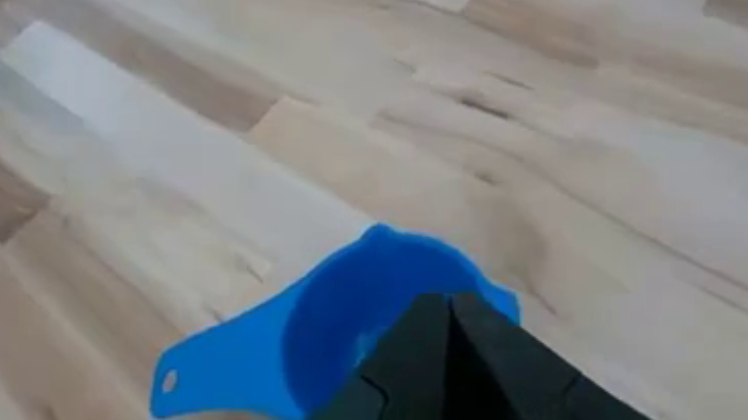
Horizontally, the gripper falls on this side of the medium blue cup in the photo: right
The vertical direction in the image that takes the gripper toward the medium blue cup is down.
